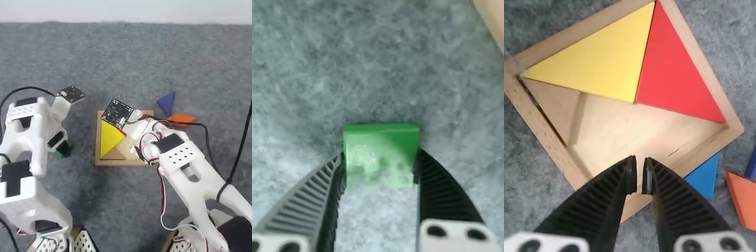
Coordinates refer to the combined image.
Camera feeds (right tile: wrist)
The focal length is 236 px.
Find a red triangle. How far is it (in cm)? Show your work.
Location: (672, 81)
Edge pixels: (636, 92), (692, 61)
Apparent size = sqrt((692 - 636)^2 + (92 - 61)^2) = 64 px
Real size: about 4.6 cm
Distance from the camera = focal length * real size / apparent size = 236 * 4.6 / 64 = 17.0 cm
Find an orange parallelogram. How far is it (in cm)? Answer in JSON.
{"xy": [751, 204], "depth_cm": 18.1}
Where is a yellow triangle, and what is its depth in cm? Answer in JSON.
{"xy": [598, 60], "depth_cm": 14.9}
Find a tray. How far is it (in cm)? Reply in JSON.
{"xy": [538, 132], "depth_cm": 14.3}
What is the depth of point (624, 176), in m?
0.11
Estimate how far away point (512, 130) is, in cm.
14.7
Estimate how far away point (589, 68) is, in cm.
14.8
